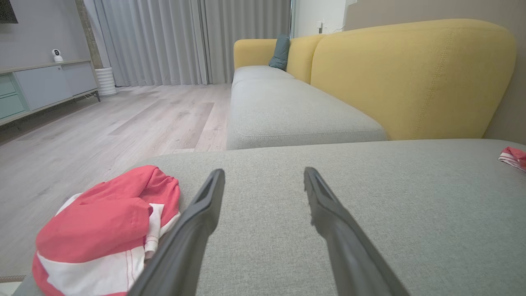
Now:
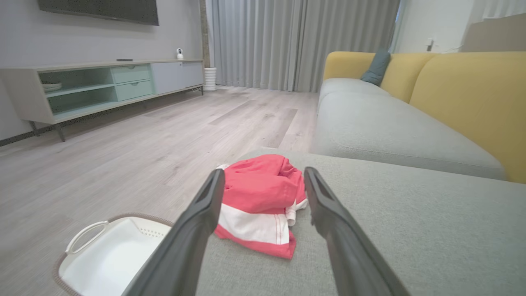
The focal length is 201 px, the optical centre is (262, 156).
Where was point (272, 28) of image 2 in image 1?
[171, 18]
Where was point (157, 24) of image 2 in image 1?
[14, 21]
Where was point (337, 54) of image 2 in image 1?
[242, 43]
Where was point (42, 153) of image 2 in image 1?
out of view
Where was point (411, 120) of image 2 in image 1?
[308, 99]
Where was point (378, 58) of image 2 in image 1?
[279, 43]
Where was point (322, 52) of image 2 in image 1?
[229, 41]
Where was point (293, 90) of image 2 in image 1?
[208, 83]
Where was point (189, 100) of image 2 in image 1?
[82, 110]
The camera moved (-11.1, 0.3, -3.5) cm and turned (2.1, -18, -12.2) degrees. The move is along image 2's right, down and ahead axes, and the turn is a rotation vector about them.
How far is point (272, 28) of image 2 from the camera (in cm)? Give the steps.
Match in image 1: (171, 18)
Lens distortion: small
Without the rotation = (171, 18) rotated by (-2.1, 18, 12.2) degrees = (267, 28)
Parallax in x = 267 - 272 = -5 px, too small to triangulate
Depth by eye ~ 344.9 cm
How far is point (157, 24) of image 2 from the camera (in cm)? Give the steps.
Match in image 1: (14, 21)
Lens distortion: too large to triangulate
Depth by eye ~ 236.4 cm
